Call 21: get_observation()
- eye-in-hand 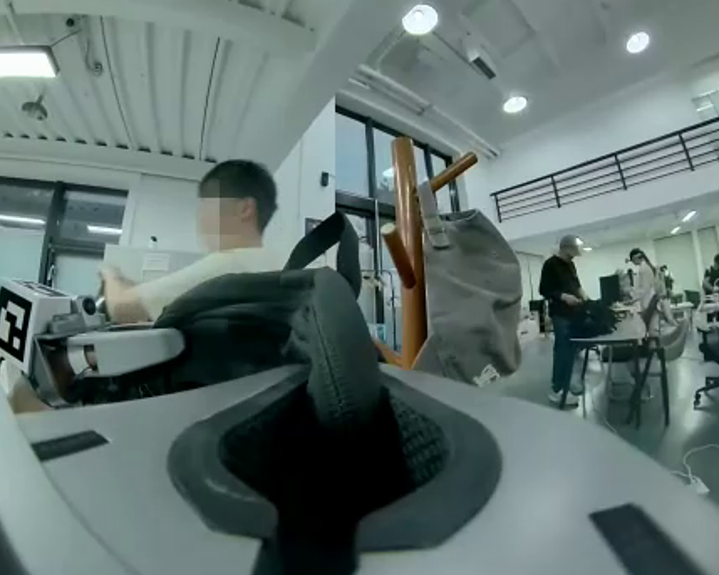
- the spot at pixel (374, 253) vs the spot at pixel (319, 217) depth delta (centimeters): 86
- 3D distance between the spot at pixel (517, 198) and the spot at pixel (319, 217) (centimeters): 511
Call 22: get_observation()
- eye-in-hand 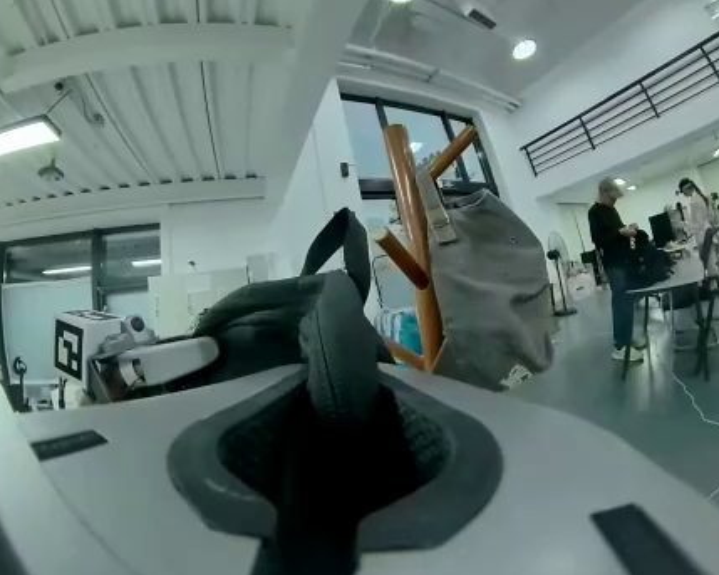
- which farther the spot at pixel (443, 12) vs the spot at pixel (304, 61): spot at pixel (443, 12)
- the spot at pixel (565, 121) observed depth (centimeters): 384
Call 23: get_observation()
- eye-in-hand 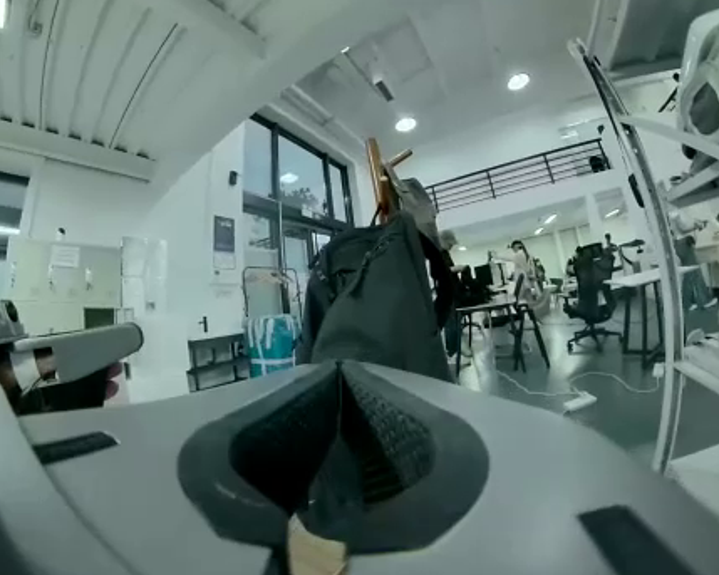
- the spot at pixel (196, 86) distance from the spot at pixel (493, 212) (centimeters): 613
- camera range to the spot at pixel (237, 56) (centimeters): 97
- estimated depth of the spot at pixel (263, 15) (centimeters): 85
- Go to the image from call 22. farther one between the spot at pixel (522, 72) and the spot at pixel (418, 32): spot at pixel (522, 72)
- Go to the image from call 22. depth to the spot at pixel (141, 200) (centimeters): 208
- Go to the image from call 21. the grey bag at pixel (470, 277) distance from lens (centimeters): 25
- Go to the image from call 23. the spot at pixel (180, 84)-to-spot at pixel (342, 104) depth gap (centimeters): 341
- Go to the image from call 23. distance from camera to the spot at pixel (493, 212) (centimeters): 550
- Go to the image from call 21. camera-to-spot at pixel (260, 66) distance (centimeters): 113
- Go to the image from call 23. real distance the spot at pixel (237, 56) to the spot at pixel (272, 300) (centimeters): 317
